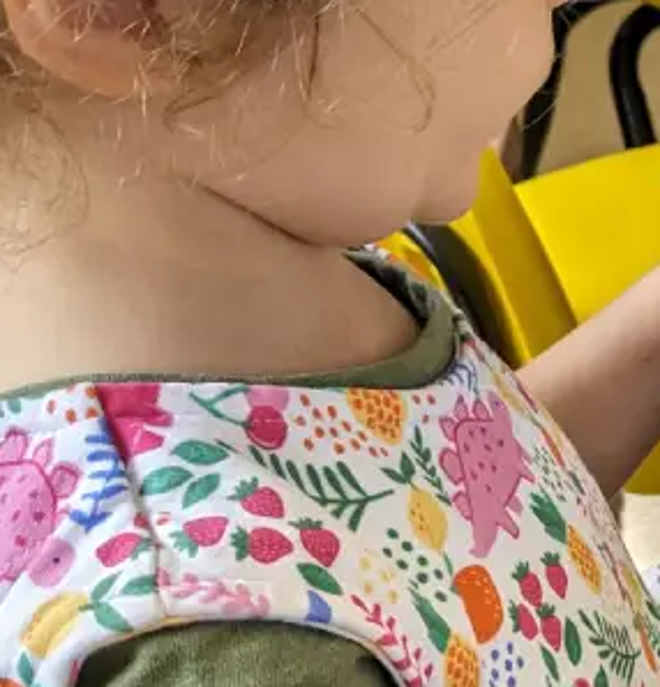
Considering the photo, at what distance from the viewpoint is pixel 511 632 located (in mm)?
621

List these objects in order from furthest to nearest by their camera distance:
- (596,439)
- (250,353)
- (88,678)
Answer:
(596,439)
(250,353)
(88,678)

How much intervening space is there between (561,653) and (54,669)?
8.7 inches

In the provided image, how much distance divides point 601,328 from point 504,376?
0.55ft

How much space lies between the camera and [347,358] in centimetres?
68

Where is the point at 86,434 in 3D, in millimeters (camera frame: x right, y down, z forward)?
(-81, 30, 558)

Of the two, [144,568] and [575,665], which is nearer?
[144,568]

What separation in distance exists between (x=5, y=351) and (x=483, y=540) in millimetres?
196

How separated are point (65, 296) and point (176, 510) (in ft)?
0.36

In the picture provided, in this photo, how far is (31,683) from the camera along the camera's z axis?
52 cm

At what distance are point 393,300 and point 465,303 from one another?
26 cm

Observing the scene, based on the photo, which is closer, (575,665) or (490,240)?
(575,665)

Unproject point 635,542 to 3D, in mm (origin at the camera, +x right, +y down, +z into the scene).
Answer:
(300, 196, 1622)

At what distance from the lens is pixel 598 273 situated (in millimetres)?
1251

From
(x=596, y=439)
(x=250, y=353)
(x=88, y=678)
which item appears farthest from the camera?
(x=596, y=439)

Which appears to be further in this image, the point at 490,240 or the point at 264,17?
the point at 490,240

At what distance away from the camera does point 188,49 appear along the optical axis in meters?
0.54

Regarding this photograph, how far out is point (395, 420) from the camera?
641mm

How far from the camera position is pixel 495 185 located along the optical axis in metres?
1.02

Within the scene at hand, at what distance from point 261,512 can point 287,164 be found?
0.13 meters

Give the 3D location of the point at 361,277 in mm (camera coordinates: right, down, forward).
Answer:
(13, -28, 710)

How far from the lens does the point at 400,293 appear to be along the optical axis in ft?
2.46

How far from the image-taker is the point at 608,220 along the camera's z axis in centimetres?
131
